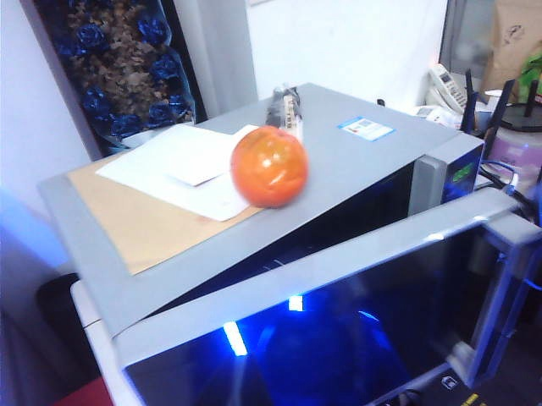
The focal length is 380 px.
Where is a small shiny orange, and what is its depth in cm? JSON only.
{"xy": [269, 161], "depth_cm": 34.5}
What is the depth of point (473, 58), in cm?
115.6
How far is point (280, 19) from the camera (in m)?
0.72
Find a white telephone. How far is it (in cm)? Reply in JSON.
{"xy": [445, 93], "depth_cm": 104.1}
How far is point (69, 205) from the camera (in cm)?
42.4
